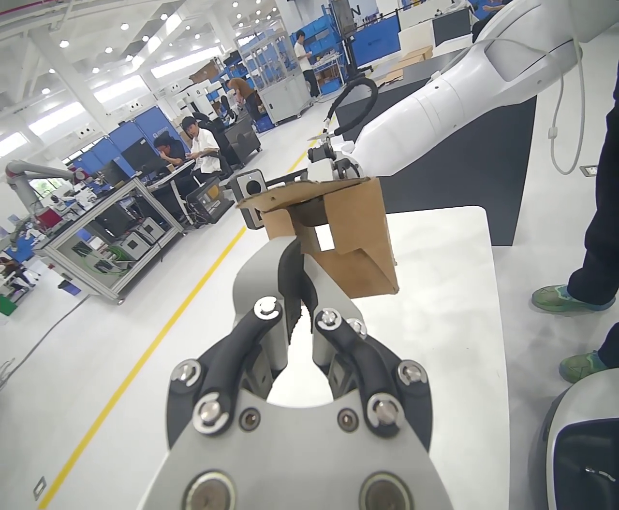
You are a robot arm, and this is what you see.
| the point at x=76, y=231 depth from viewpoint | 2.19 m |
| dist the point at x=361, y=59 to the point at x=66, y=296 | 7.16 m |
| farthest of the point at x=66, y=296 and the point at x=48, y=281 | the point at x=48, y=281 |
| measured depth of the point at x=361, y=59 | 4.79 m |
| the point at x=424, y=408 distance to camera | 0.06 m |
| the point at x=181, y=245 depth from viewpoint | 2.88 m |
